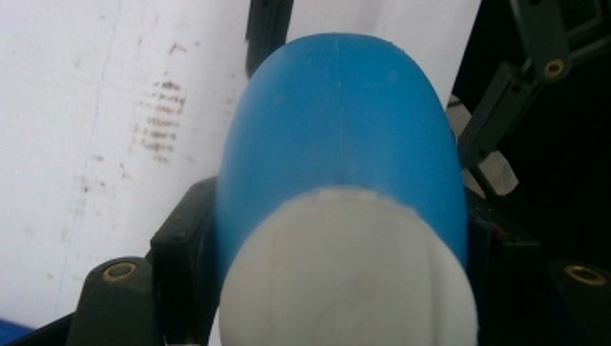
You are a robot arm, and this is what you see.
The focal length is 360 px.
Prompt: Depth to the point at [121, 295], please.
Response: About 61 mm.

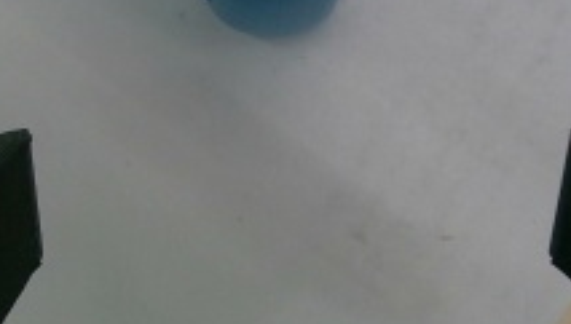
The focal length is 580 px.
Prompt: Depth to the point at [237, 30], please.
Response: About 190 mm.

